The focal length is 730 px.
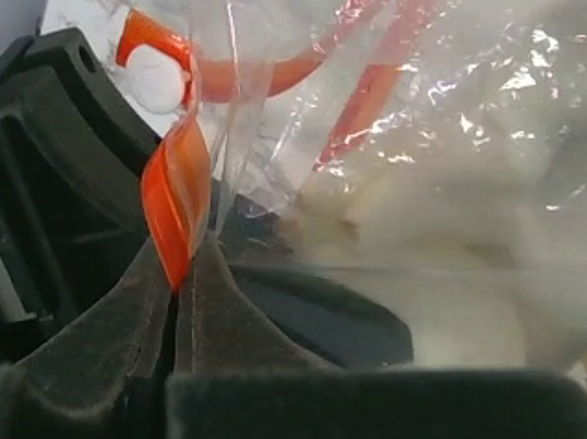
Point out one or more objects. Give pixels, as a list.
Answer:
- bag [506, 34]
- zipper [174, 185]

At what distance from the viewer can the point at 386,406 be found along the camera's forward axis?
0.113 feet

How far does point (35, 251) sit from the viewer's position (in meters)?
0.154

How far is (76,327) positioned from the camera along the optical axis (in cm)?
9.2

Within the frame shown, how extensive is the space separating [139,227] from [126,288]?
59 millimetres

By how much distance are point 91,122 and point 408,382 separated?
154 mm

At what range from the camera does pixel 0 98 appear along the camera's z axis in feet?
0.475

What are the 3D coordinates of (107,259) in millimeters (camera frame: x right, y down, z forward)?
(-43, 9, 168)

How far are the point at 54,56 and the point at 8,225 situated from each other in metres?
0.048

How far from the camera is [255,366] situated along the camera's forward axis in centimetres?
8.1

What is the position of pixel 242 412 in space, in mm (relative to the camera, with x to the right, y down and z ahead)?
(-2, 9, 33)

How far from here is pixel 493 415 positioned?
0.113 ft

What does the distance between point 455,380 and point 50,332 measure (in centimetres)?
14.2

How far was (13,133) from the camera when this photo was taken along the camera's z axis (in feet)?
0.474

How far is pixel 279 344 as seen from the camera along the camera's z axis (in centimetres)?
8.8
